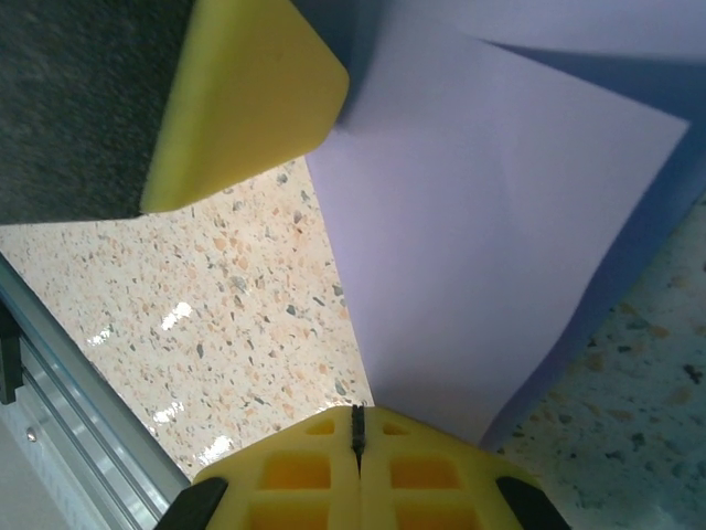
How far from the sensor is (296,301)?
109 millimetres

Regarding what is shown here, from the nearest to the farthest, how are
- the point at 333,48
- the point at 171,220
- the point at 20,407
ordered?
the point at 333,48 → the point at 171,220 → the point at 20,407

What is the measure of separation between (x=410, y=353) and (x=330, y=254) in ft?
0.094

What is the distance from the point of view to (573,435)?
75 millimetres

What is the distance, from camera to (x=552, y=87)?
2.53 inches

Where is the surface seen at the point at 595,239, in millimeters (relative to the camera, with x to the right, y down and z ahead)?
(36, -5, 65)

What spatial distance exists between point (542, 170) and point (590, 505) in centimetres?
6.0

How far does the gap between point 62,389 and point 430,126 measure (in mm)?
256

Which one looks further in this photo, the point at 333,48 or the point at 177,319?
the point at 177,319

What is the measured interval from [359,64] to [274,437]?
7.1 cm

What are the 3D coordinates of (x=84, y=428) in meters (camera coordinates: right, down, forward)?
(-0.144, 0.085, 0.228)

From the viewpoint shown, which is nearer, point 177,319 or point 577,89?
point 577,89

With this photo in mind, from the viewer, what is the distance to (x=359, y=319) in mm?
97

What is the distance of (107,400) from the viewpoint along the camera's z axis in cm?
20.2

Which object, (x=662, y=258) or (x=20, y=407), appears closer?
(x=662, y=258)

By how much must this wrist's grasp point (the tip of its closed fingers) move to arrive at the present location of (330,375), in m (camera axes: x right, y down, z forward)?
(-0.007, -0.008, 0.015)

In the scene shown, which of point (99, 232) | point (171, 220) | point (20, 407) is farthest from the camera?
point (20, 407)

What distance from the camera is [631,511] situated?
7.2cm

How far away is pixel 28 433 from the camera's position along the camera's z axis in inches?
11.39

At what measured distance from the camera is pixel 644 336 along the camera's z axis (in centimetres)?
6.5

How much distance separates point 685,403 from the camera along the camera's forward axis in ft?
0.211

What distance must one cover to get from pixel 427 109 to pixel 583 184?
0.029 m

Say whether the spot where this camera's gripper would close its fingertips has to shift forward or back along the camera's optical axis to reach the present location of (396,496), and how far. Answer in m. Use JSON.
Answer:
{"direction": "back", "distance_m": 0.035}

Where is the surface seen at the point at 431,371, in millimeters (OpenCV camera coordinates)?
(16, 21, 87)

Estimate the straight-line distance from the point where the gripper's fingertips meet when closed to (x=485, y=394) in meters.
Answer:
0.028

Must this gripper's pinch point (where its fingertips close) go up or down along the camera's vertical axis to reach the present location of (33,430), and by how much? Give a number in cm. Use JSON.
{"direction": "down", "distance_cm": 7.1}
